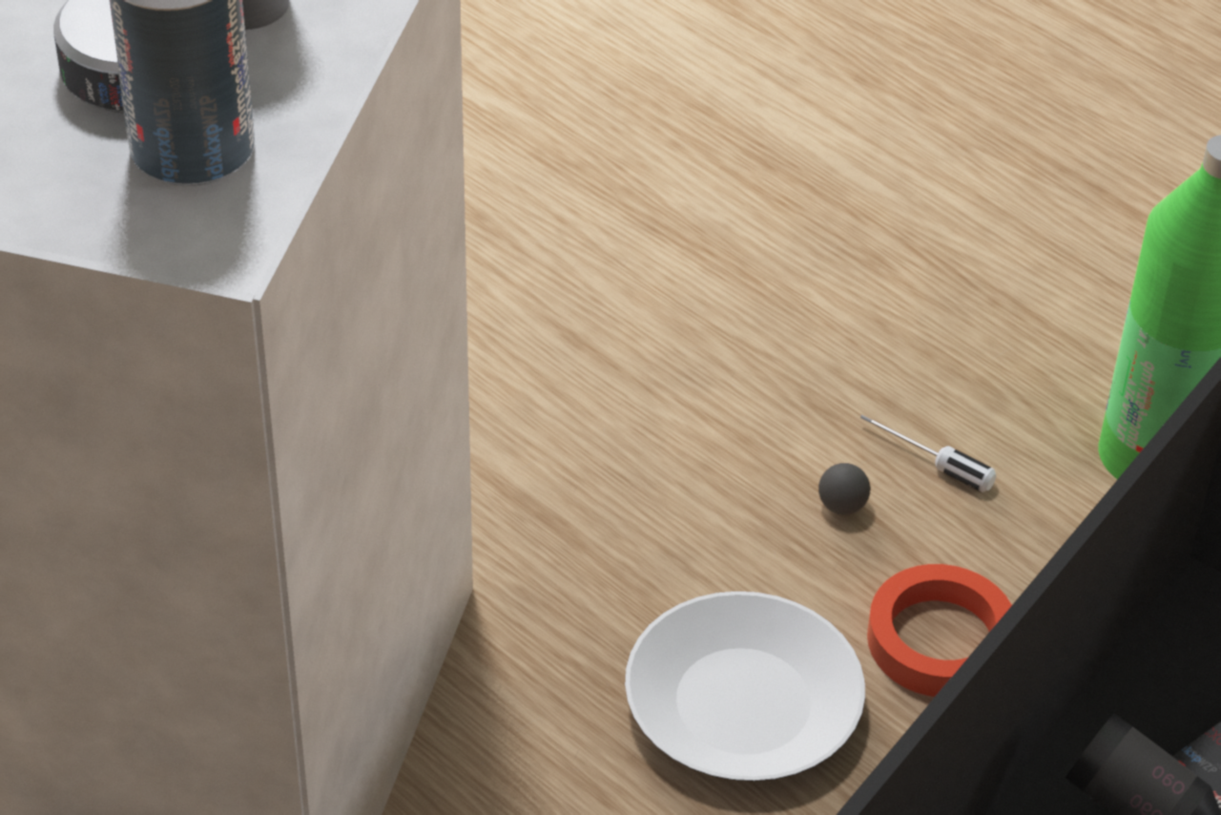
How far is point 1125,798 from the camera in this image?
178.1cm

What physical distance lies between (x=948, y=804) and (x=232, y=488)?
0.571 m

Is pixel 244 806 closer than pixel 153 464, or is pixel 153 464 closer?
pixel 153 464

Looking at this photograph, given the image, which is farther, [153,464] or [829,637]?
[829,637]

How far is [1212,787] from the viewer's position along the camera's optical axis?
1848 mm

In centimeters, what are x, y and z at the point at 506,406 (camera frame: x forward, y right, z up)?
(214.0, -8.3, 0.1)

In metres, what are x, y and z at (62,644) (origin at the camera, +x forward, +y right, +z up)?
(1.604, -0.325, -0.141)

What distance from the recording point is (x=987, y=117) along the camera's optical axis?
7.890 feet

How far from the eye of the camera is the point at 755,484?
208.7cm

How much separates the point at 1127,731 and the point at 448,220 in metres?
0.563

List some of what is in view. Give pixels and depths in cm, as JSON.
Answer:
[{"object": "ball", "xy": [844, 489], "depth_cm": 203.9}, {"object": "screwdriver", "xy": [953, 463], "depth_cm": 208.2}]

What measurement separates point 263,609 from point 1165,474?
2.191ft

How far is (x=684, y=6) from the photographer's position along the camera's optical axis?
2509mm

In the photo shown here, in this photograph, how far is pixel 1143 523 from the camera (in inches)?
73.56

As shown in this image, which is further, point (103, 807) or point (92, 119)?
point (103, 807)

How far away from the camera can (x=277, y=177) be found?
1421 millimetres

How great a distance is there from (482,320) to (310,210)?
80.2 cm

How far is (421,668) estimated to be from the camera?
1.890m
